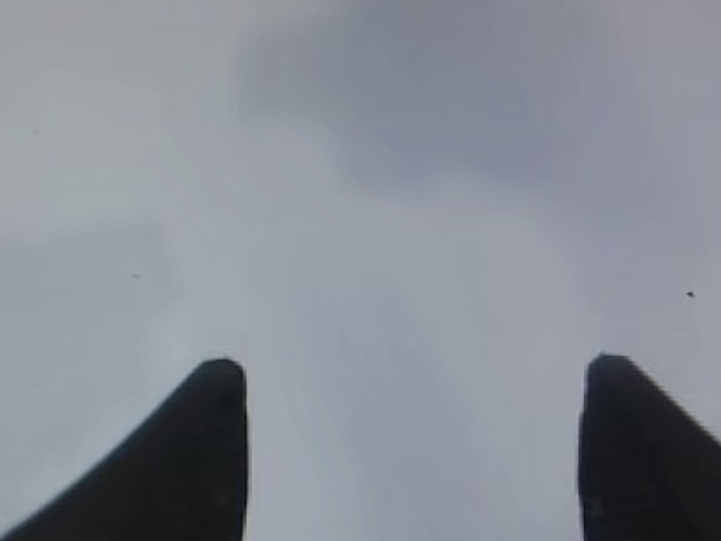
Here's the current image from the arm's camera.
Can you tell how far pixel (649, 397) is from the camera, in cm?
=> Roughly 10.5 cm from the viewpoint.
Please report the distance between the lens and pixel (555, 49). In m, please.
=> The camera is 0.259 m from pixel (555, 49).
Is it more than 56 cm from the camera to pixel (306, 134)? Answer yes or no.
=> No
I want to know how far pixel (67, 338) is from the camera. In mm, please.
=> It's 251 mm away.
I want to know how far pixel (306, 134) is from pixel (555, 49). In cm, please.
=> 7.7 cm
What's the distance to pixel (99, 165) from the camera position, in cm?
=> It's about 25.1 cm away.
